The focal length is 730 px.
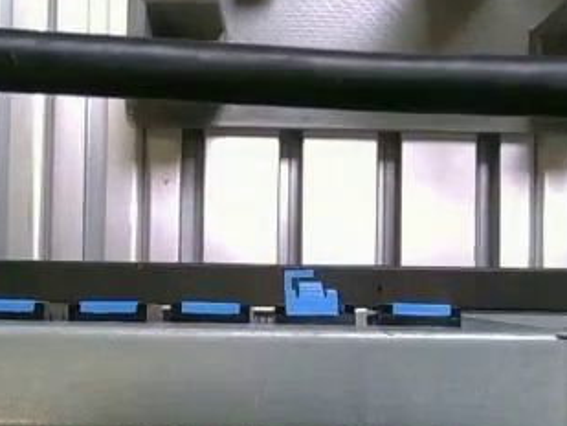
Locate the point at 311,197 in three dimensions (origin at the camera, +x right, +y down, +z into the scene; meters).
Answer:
(0.011, -0.006, 0.291)

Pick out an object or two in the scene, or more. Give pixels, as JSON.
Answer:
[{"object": "black cable", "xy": [255, 72]}]

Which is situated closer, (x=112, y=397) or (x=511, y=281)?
(x=112, y=397)

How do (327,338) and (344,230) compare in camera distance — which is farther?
(344,230)

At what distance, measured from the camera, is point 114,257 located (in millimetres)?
284

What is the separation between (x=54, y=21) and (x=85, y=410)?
219 millimetres

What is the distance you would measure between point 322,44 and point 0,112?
0.431 ft

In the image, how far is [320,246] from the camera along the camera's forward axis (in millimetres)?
289

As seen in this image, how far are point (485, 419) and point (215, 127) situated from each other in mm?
200

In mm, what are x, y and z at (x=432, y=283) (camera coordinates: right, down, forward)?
(56, 27, 272)

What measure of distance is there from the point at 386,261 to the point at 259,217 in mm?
53

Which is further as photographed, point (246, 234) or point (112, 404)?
point (246, 234)

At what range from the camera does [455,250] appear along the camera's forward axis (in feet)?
0.95

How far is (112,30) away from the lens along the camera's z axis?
0.29m

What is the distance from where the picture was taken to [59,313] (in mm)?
140

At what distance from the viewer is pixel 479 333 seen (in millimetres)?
118

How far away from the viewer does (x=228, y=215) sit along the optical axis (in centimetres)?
28.9

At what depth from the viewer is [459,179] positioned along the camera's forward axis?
295 millimetres
